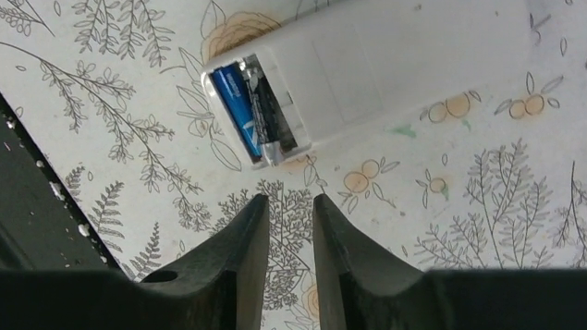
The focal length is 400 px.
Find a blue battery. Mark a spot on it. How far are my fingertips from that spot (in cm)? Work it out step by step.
Where the fingertips would meet: pixel (290, 203), depth ~ 14.9 cm
Blue battery: pixel (226, 78), depth ~ 16.7 cm
Ahead = object depth - fingertip depth = 16.7 - 14.9 = 1.8 cm
Right of the fingertips ~ -2.6 cm
Down from the fingertips ~ -5.0 cm
Total distance = sqrt(ahead**2 + right**2 + down**2) = sqrt(1.8**2 + (-2.6)**2 + (-5.0)**2) = 5.9 cm
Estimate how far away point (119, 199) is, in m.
0.20
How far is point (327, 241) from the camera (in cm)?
9.9
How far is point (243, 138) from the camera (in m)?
0.18
